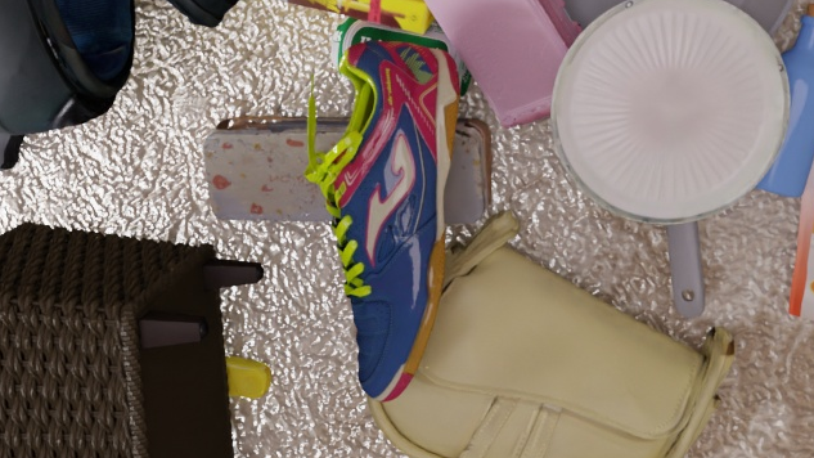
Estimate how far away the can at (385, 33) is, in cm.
87.4
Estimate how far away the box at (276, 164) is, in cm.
89.2
